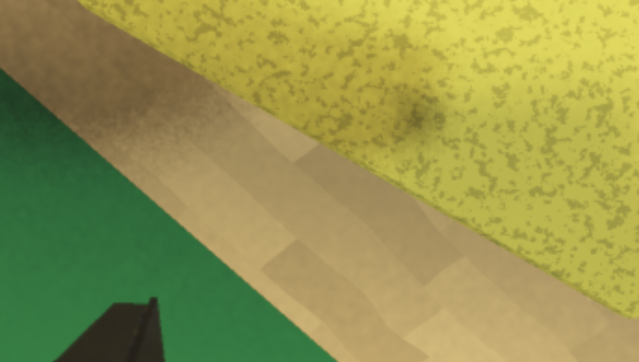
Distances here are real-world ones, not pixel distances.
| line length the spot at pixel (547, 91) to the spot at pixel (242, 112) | 7 centimeters |
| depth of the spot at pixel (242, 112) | 24 centimeters |
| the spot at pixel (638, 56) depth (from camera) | 19 centimeters |
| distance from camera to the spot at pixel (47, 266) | 26 centimeters |
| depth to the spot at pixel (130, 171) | 25 centimeters |
